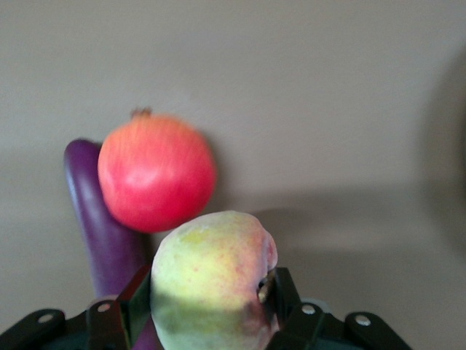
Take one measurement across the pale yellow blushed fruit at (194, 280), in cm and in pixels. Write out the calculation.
Physical size ≈ 5.3 cm
Edge pixels: (151, 280), (260, 280)
Size in the image = 260 - 151 = 109 px
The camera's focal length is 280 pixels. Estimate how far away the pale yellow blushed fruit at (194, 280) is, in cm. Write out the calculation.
Depth = focal length * physical size / size in the image = 280 * 5.3 / 109 = 13.6 cm
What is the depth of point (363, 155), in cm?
22.0
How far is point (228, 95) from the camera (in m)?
0.23
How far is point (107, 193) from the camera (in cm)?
16.8
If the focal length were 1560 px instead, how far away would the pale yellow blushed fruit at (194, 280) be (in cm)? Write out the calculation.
Depth = focal length * physical size / size in the image = 1560 * 5.3 / 109 = 75.9 cm
